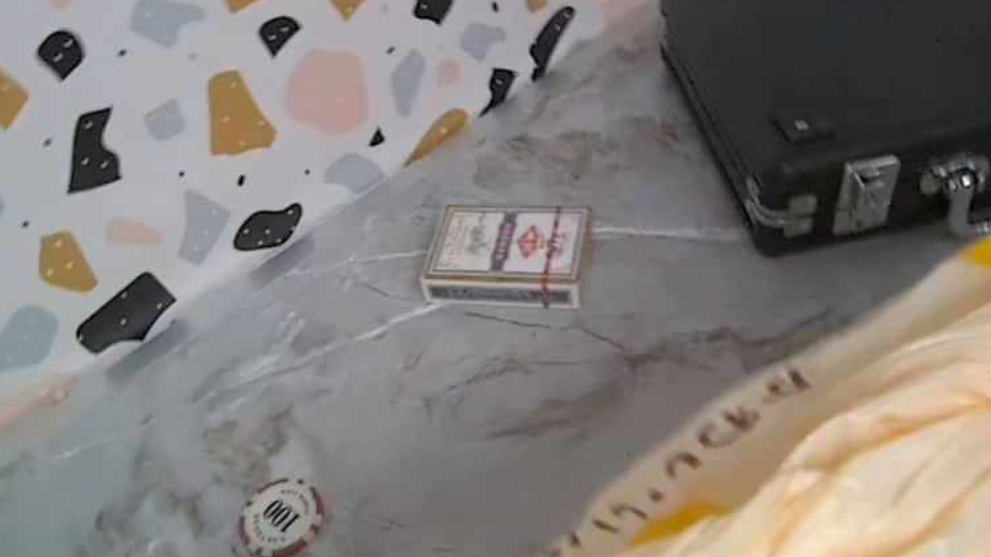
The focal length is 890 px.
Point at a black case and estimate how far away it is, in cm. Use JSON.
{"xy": [929, 84], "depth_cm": 45.8}
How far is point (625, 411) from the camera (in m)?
0.434
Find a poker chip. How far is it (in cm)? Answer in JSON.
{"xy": [283, 520], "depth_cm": 42.2}
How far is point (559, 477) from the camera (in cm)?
41.5
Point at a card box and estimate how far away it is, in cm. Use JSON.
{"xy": [504, 255], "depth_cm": 49.0}
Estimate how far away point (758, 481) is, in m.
0.127
